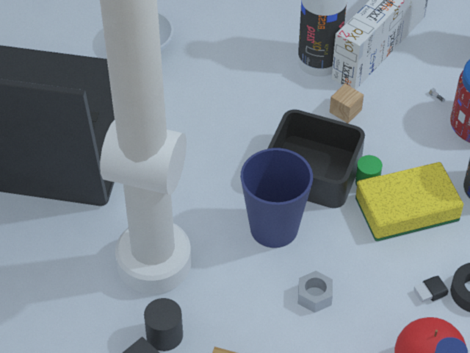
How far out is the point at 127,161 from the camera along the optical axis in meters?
1.16

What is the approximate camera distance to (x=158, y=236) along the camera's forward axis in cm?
125.6

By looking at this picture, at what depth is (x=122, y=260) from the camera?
1.30m

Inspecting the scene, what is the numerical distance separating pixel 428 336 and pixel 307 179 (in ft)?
0.76

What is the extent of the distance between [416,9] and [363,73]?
0.432 feet

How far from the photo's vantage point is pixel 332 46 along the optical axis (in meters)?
1.49

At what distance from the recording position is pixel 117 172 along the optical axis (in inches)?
45.83

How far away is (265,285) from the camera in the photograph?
1.32 metres

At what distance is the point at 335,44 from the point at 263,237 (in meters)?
0.29

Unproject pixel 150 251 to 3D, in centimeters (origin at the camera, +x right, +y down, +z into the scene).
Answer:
(-9.4, 8.3, 127.3)

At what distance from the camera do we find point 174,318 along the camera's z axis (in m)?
1.24

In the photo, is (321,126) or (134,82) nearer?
(134,82)

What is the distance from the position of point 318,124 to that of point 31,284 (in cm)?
40.3

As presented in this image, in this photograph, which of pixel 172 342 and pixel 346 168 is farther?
pixel 346 168

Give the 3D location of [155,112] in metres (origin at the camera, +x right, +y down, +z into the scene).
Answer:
(-0.077, -0.062, 1.104)

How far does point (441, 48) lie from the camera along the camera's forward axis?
1562 millimetres

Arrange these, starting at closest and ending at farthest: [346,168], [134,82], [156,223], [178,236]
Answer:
[134,82]
[156,223]
[178,236]
[346,168]
